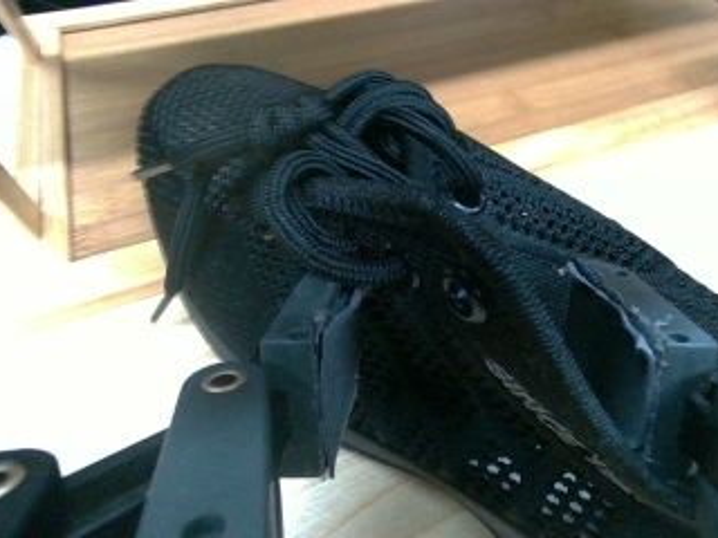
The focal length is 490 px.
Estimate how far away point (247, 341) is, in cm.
12.8
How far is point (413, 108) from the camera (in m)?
0.116
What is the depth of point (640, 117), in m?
0.263
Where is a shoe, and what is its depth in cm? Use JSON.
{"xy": [333, 184], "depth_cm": 9.8}
